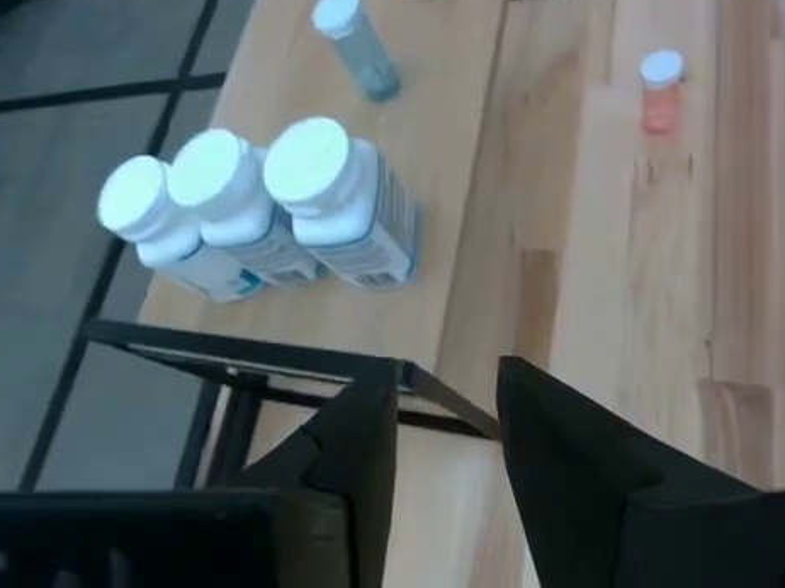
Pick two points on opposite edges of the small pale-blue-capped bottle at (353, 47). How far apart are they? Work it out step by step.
Physical size ≈ 2.3 cm
Edge pixels: (340, 55), (377, 36)
Apparent size = √((377 − 340)² + (55 − 36)²) = 42 px
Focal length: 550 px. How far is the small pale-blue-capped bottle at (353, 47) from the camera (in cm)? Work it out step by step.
Depth = focal length × physical size ÷ apparent size = 550 × 2.3 ÷ 42 = 30.1 cm
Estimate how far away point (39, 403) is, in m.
1.617
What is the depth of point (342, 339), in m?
0.278
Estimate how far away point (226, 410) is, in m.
0.447
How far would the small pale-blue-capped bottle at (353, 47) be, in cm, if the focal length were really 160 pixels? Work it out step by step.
Depth = focal length × physical size ÷ apparent size = 160 × 2.3 ÷ 42 = 8.8 cm
